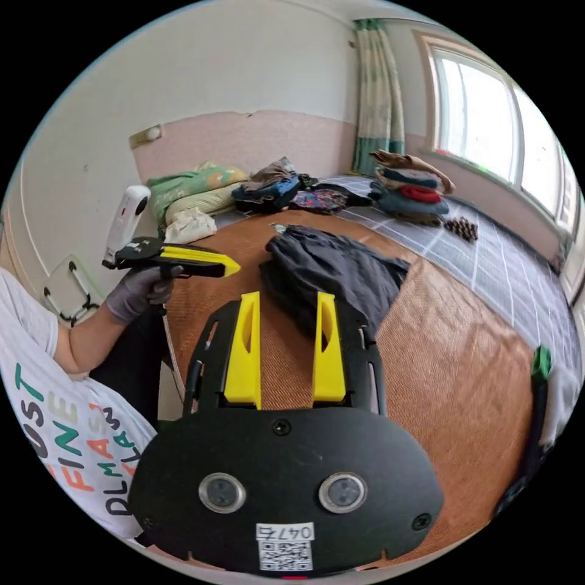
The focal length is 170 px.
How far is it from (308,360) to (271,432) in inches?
11.01

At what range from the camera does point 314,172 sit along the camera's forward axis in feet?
5.25

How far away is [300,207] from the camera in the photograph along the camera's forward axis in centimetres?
83.8

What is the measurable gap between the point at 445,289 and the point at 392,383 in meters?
0.39

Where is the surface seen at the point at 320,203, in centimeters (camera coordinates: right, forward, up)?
(14.4, 84.5, 51.4)

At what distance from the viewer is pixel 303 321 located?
1.135ft

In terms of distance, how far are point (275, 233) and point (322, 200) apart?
1.450 feet

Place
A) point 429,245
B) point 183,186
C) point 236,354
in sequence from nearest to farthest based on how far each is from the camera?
point 236,354 < point 429,245 < point 183,186

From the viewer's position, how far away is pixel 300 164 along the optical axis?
4.769ft

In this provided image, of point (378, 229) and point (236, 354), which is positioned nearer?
point (236, 354)

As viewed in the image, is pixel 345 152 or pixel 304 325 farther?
pixel 345 152

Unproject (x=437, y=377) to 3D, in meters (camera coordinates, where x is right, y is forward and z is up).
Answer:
(0.307, 0.265, -0.171)

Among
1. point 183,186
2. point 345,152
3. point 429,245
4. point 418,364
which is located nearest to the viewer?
point 418,364

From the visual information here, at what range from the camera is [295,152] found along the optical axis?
1.33m

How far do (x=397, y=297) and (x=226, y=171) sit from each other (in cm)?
116.8

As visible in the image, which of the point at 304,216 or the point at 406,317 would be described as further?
the point at 304,216

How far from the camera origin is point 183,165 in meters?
0.87

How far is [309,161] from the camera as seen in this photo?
4.842 feet

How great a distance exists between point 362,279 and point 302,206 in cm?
63.4

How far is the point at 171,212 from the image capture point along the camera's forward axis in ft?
2.50

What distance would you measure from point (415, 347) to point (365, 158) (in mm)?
2345

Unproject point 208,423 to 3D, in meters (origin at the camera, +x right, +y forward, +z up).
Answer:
(-0.029, 0.044, -0.042)

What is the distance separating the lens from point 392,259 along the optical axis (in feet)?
1.61
